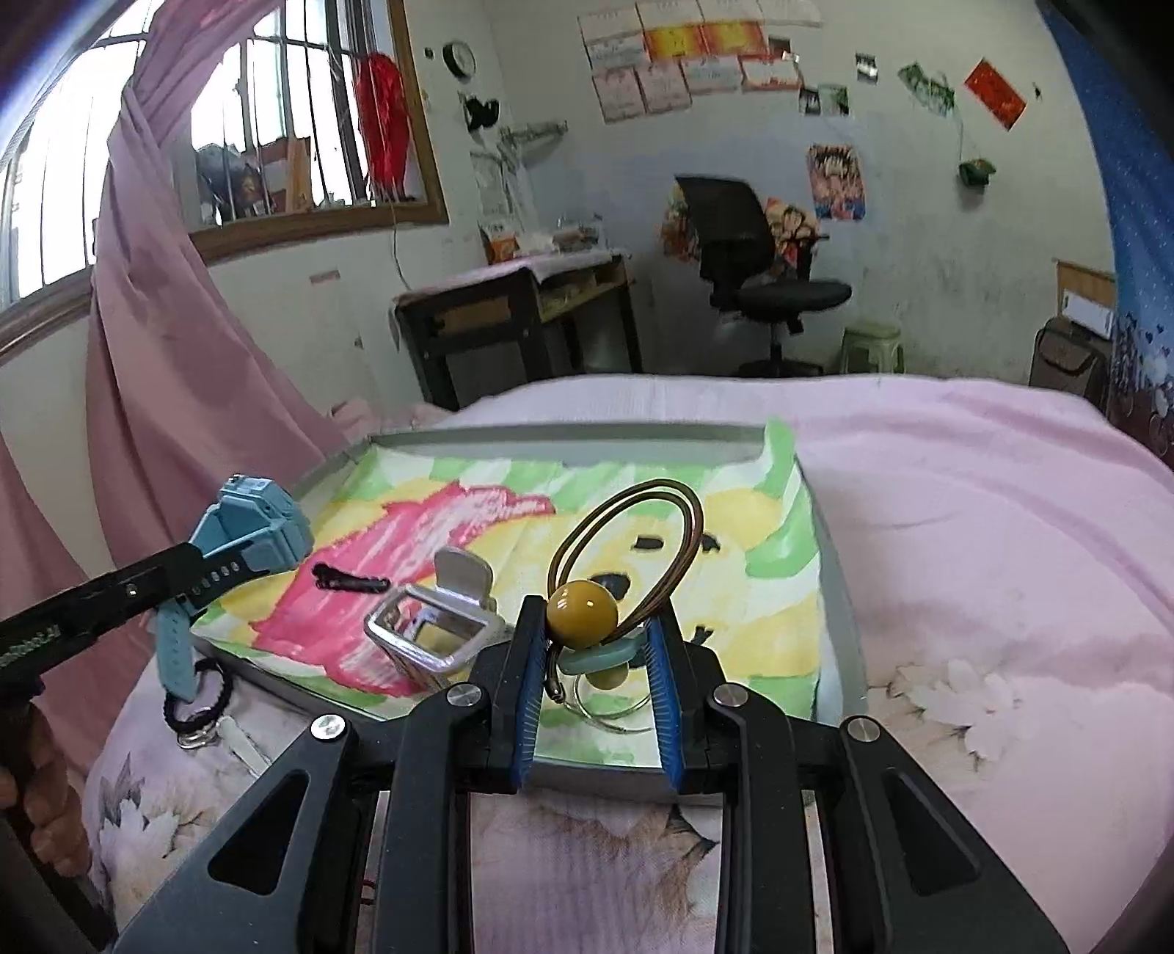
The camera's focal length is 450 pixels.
How wide do my fingers need to spread to hold the yellow ball seen at <580, 610>?
Answer: 1.7 cm.
What's the distance between the grey shallow tray seen at <580, 445> and the yellow ball seen at <580, 610>?
A. 14.7 cm
B. 24.6 cm
Answer: B. 24.6 cm
What's the camera's distance to the yellow ball seen at <580, 610>?
A. 10.8 cm
B. 2.7 cm
C. 5.4 cm
Answer: A. 10.8 cm
